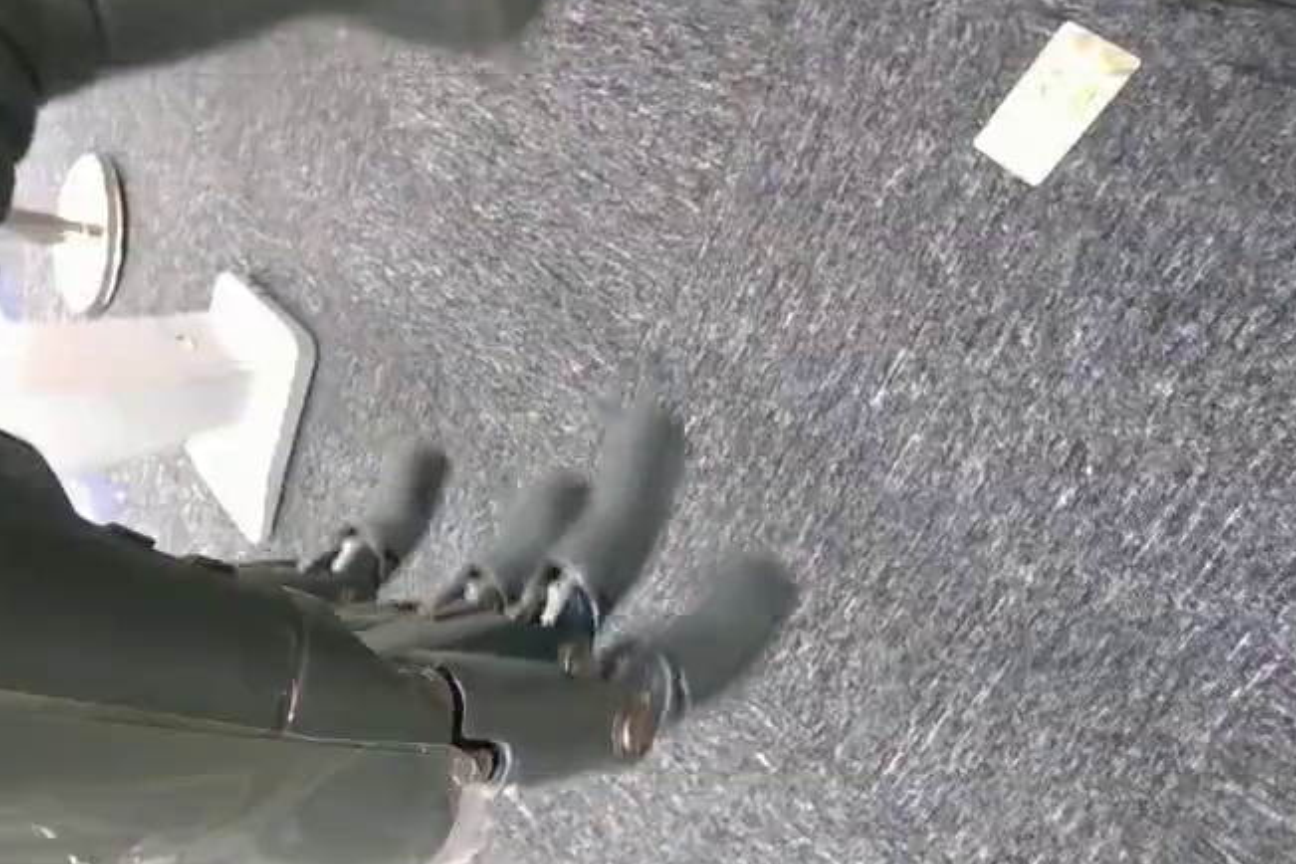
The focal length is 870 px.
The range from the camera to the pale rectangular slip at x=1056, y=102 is 21.7 in.
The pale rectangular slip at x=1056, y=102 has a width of 2.2 in.
